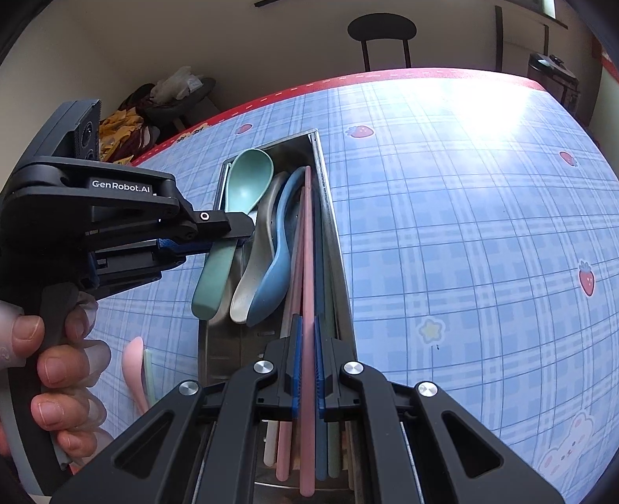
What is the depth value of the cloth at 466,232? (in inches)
Around 6.1 in.
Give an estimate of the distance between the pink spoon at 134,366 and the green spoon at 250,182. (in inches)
About 8.2 in apart.
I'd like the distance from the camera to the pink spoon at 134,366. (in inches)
6.7 in from the camera.
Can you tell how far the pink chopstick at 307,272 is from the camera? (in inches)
The depth is 5.4 in.
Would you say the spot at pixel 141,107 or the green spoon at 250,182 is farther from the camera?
It's the spot at pixel 141,107.
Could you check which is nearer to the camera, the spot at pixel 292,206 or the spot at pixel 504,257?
The spot at pixel 504,257, it seems.
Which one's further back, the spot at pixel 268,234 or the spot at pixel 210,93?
The more distant is the spot at pixel 210,93.
